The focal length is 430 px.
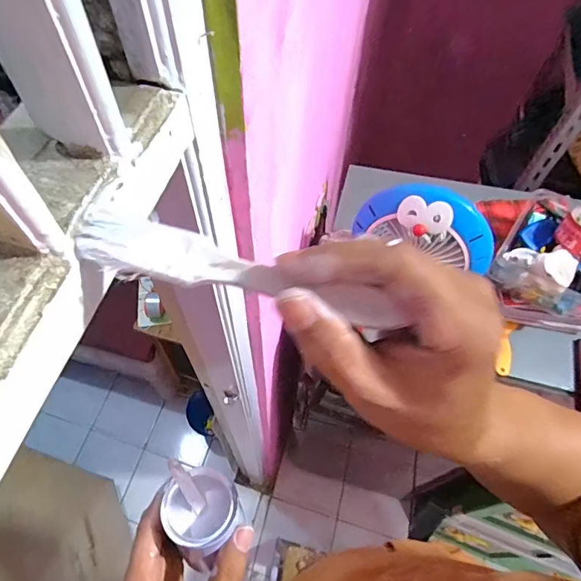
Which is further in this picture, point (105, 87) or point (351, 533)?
point (351, 533)

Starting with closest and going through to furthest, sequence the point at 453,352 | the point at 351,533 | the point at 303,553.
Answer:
the point at 453,352 < the point at 303,553 < the point at 351,533

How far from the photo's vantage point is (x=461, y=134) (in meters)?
1.839

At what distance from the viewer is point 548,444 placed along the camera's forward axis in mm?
291

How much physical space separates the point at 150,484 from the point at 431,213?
6.539 feet

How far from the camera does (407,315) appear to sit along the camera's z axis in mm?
176

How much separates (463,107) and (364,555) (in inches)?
71.58

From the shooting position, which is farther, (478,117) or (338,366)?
(478,117)

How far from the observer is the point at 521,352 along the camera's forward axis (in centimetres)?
93.3

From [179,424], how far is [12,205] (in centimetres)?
222.3

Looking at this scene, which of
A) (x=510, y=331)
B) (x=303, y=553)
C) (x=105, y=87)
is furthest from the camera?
(x=303, y=553)

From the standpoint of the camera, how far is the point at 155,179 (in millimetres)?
265

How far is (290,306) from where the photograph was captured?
170 mm

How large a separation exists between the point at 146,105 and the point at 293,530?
82.15 inches

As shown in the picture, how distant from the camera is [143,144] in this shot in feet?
0.817

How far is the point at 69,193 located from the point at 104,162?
27 mm

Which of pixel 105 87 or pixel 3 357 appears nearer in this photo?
pixel 3 357

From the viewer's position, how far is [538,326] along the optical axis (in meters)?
0.894

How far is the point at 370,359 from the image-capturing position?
0.187 metres

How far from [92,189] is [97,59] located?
0.202ft

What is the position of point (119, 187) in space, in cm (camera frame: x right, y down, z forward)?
(-9.6, -5.8, 23.3)

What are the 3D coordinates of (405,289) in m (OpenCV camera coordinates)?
(0.043, 0.000, 0.173)

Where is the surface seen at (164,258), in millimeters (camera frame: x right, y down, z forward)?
(-59, -15, 198)
